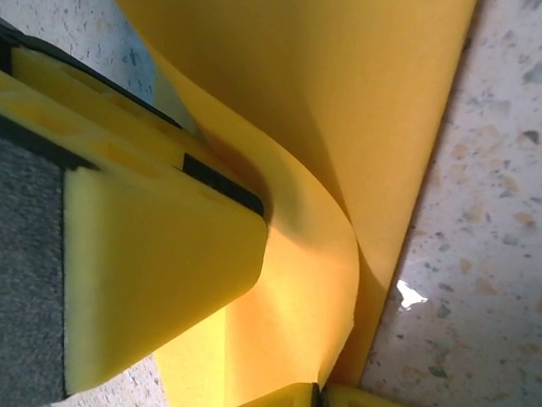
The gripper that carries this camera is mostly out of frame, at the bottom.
The Euclidean distance from the gripper fingertips to the orange-yellow paper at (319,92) is 7 cm.
